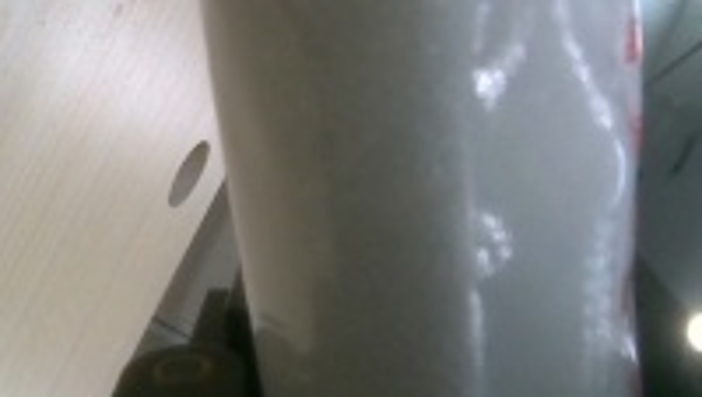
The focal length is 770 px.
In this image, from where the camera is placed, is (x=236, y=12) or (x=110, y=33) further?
(x=110, y=33)

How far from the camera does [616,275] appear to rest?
0.07m

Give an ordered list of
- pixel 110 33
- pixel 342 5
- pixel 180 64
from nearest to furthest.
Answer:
pixel 342 5
pixel 110 33
pixel 180 64

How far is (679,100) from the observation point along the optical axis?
4.11 m

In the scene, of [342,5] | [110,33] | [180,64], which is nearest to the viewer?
[342,5]

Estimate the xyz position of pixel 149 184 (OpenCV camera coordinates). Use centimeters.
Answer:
(-13.0, -0.9, 49.2)

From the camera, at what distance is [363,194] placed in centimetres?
6.0

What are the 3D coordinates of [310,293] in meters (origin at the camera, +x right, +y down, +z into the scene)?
(-0.003, 0.008, 0.064)

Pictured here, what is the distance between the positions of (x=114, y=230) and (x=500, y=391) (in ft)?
1.43

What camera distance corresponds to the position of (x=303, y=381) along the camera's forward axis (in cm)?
6.7

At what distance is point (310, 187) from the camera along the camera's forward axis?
0.06 metres

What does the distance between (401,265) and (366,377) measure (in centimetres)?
1.0

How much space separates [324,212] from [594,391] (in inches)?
1.11

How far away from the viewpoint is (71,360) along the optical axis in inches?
20.17

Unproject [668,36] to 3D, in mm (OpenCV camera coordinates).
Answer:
(1690, -859, 4047)

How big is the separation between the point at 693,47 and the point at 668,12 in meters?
0.23

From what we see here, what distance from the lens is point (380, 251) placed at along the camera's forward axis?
0.06 metres

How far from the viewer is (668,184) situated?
4.17m

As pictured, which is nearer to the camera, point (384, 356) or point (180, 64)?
point (384, 356)

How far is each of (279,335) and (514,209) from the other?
2.3 centimetres

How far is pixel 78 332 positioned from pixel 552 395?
48.2cm

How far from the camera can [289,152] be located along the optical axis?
0.06 m
